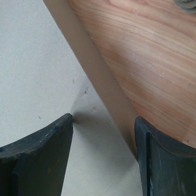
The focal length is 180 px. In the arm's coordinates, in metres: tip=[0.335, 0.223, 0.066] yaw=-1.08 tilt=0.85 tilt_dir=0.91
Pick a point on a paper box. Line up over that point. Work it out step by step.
Paper box: at (8, 61)
Where the gripper would land: (103, 118)
Offset right in the image ≈ -0.098 m
Offset up in the image ≈ 0.051 m
Image right, in the arm's axes = (cos(yaw), sin(yaw)) = (cos(-1.08), sin(-1.08)) = (0.471, -0.882)
Image up, in the arm's axes = (-sin(yaw), cos(yaw)) = (0.882, 0.471)
Move = offset right × image right + offset up × image up = -0.098 × (0.471, -0.882) + 0.051 × (0.882, 0.471) = (-0.001, 0.110) m
Goal = tip + move = (0.335, 0.223) + (-0.001, 0.110) = (0.334, 0.333) m
Length of the move = √((-0.001)² + 0.110²) = 0.110 m
Already lined up (within 0.02 m)? 0.110 ≥ 0.02, so no
